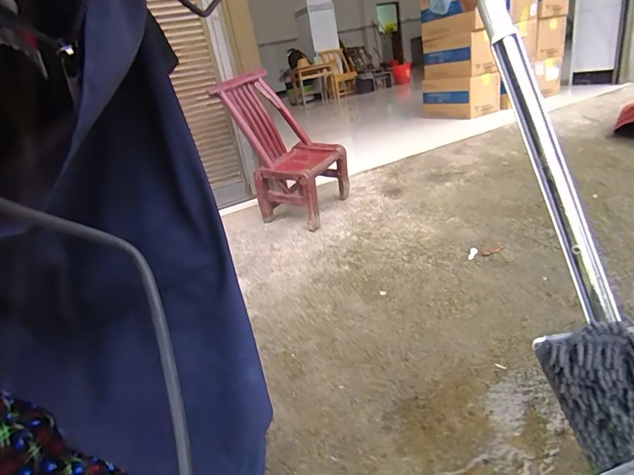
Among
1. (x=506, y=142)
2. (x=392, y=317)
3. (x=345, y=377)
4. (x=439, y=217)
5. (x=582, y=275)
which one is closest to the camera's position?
(x=582, y=275)

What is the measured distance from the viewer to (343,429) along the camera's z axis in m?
0.737

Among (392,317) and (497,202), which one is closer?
(392,317)

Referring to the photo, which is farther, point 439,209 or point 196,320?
point 439,209

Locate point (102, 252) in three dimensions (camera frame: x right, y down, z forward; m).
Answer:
(-0.212, 0.015, 0.377)

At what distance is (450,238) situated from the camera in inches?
49.03

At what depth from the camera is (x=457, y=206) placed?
1431 mm

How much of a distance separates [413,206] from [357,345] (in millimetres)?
709

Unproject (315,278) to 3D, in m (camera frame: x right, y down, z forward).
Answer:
(-0.005, 0.122, 1.131)

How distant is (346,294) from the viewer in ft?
3.472

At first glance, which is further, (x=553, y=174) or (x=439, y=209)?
(x=439, y=209)

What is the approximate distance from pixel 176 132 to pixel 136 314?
0.196 m

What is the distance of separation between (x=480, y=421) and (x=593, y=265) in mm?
406

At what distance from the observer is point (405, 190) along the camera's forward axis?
1.560 meters

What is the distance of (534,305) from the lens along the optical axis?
979 mm

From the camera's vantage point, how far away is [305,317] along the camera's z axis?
99.9cm

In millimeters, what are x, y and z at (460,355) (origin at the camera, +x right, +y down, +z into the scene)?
(320, 263, 854)

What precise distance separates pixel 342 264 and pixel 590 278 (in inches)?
29.13

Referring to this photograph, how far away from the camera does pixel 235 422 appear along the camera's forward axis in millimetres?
459

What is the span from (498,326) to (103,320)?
2.825ft

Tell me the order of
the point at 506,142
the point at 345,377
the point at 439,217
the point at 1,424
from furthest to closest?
the point at 506,142 → the point at 439,217 → the point at 345,377 → the point at 1,424

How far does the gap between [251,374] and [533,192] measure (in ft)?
4.520

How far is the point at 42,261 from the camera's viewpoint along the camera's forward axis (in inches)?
13.52
